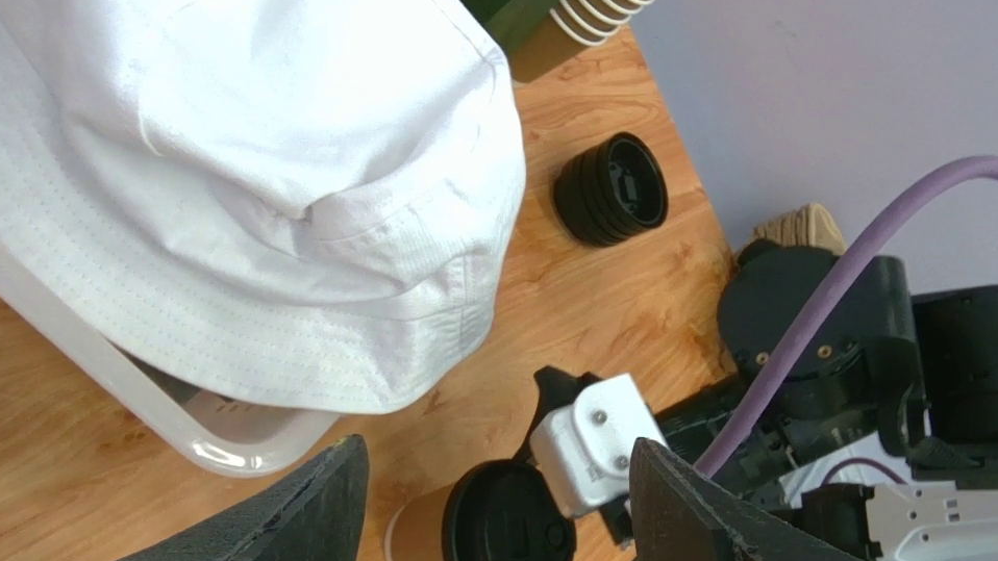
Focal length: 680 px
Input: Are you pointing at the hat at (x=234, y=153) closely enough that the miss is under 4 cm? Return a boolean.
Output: false
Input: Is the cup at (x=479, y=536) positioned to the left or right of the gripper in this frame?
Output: Looks like left.
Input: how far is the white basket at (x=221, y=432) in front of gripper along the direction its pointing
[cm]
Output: Approx. 8.3 cm.
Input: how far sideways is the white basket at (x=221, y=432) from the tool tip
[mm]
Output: Probably 120 mm to the left.
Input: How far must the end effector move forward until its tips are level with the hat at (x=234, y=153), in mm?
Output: Still 118 mm.
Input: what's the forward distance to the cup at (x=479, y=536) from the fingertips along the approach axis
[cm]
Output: Around 8.0 cm to go.
